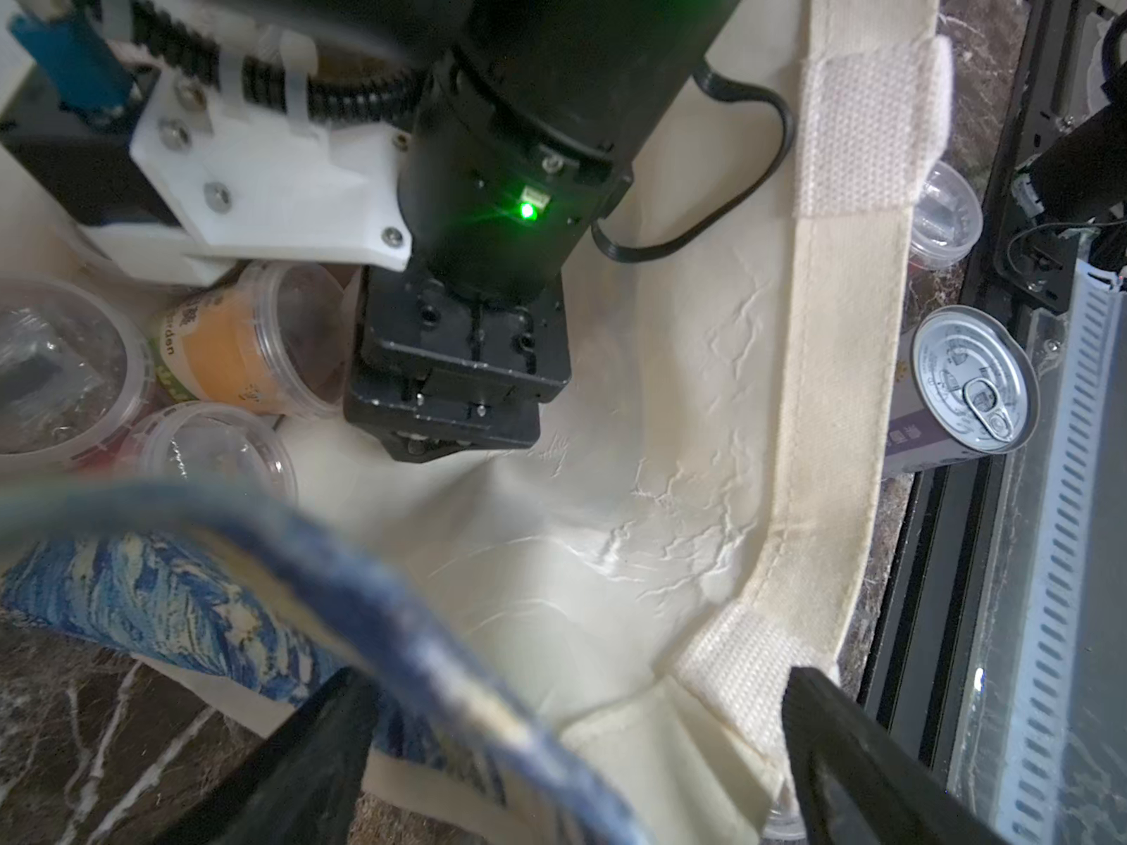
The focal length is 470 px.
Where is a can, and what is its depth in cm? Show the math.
Position in the image: (963, 400)
Opposite edges: (936, 311), (966, 460)
Size in the image = sqrt((966 - 936)^2 + (460 - 311)^2) = 152 px
Real size: about 7.3 cm
Distance = focal length * real size / size in the image = 470 * 7.3 / 152 = 22.6 cm
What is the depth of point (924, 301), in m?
0.356
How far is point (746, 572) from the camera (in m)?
0.163
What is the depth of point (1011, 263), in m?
0.367
